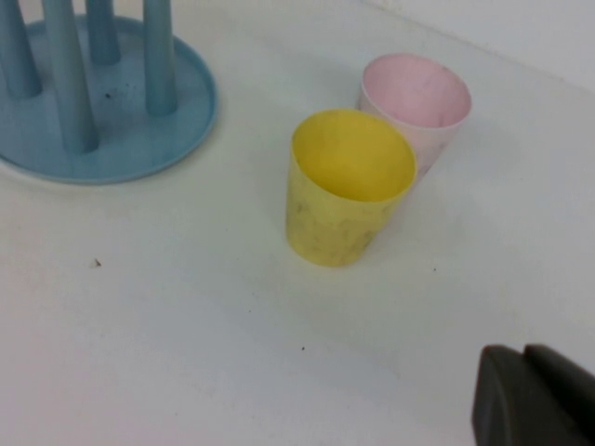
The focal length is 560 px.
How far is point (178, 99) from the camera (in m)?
0.454
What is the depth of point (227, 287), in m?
0.362
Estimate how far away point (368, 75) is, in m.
0.388
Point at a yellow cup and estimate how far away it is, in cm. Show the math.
Location: (349, 186)
Edges: (342, 266), (358, 110)
Span in pixels = √((358 − 342)² + (266 − 110)²) = 157 px
Physical span ≈ 10.2 cm
Depth = focal length × physical span / span in pixels = 560 × 10.2 / 157 = 36.4 cm
